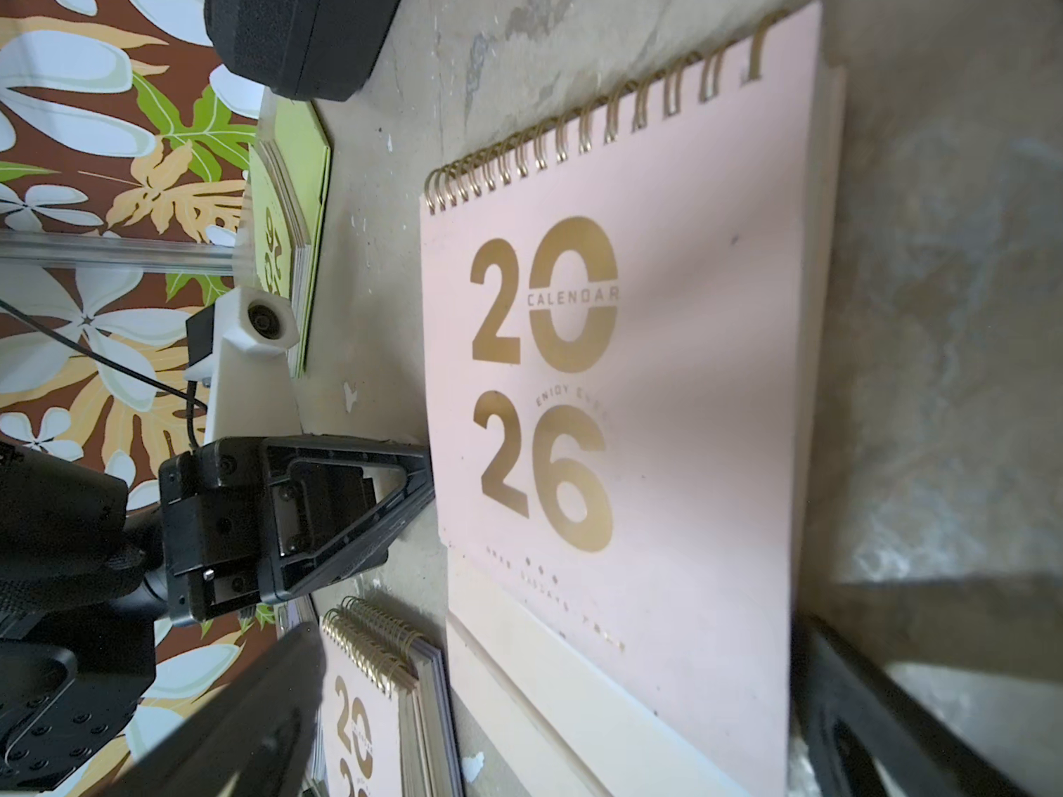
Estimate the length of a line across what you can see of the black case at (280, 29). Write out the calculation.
True size: about 8.2 cm
Edge pixels: (207, 29), (388, 29)
Apparent size = 388 - 207 = 181 px
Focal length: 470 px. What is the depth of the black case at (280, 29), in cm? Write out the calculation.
Distance from the camera = focal length * true size / apparent size = 470 * 8.2 / 181 = 21.3 cm
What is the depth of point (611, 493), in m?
0.116
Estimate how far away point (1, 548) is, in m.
0.193
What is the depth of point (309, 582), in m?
0.211
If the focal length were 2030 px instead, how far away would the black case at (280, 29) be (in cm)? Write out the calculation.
Distance from the camera = focal length * true size / apparent size = 2030 * 8.2 / 181 = 92.0 cm
